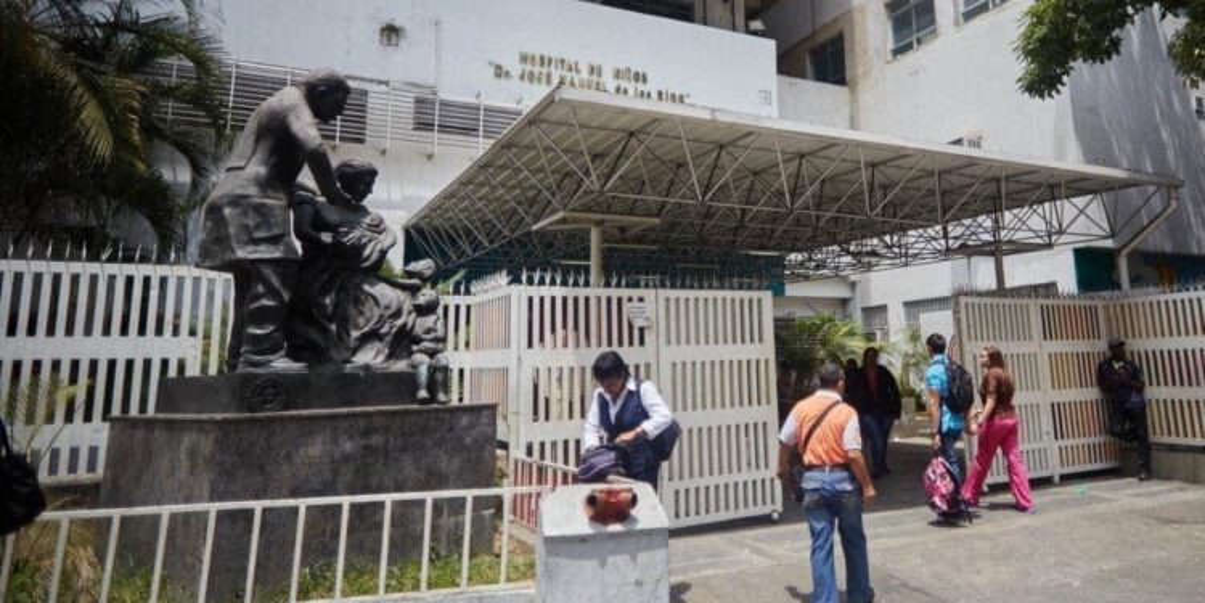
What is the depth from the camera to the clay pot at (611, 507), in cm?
301.6
